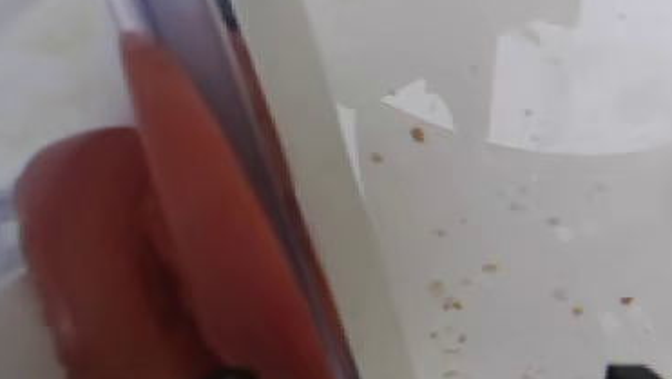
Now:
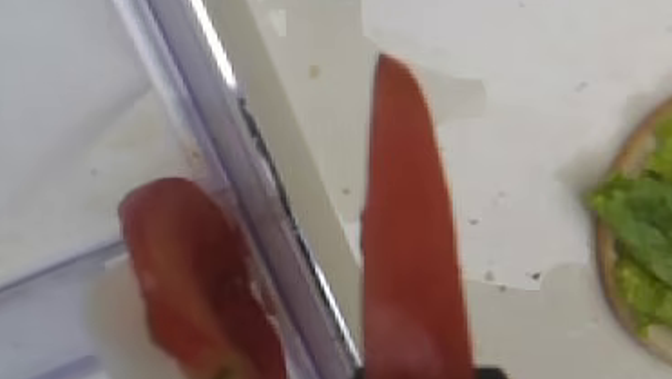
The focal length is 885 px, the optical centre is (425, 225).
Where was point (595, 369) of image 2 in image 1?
out of view
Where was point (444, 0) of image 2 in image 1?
out of view
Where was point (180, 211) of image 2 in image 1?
[113, 198]
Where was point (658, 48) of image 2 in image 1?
out of view
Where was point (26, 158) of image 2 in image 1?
out of view
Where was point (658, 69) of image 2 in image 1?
out of view
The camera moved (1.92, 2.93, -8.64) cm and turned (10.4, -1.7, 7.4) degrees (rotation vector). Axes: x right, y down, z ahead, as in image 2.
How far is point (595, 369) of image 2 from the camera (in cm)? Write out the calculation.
Match in image 1: out of view, so can't triangulate
Depth by eye ≈ 28.3 cm
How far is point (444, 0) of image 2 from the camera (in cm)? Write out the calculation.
Match in image 1: out of view, so can't triangulate
Depth by eye ≈ 24.6 cm
